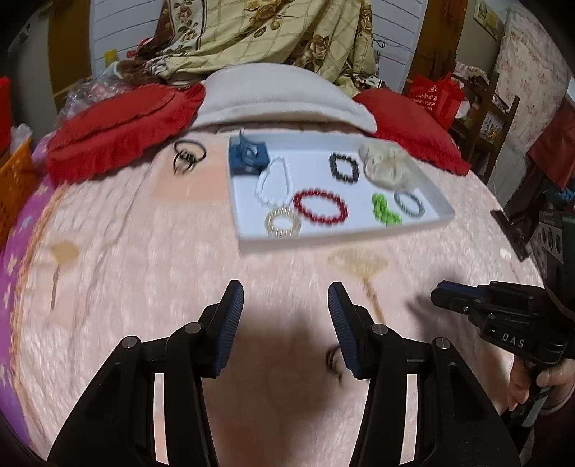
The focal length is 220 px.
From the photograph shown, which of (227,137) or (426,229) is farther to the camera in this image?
(227,137)

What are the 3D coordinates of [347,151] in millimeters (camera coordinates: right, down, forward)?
(122, -162, 394)

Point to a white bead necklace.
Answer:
[273, 177]

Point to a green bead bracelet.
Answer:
(385, 209)

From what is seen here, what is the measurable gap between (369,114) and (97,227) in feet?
1.855

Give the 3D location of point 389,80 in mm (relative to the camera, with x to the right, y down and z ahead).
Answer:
(633, -928, 978)

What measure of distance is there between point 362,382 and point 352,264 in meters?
0.128

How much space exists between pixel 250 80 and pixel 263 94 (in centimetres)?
5.4

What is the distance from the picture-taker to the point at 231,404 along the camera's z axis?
136mm

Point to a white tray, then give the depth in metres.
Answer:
[365, 209], 0.297 metres

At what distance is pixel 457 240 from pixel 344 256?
0.759 ft

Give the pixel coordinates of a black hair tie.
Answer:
(188, 152)

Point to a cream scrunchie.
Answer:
(386, 167)

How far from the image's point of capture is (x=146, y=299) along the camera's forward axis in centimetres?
18.0

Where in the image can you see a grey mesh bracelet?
(407, 203)

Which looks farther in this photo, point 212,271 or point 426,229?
point 426,229

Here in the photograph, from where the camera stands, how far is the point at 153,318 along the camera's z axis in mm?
170

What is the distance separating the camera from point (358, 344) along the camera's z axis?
2.82 inches

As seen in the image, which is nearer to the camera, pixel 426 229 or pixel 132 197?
pixel 132 197

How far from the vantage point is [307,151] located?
1.228 feet

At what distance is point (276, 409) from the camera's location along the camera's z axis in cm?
13.8

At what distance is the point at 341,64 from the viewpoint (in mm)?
764

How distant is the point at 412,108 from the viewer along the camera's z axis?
0.479 metres
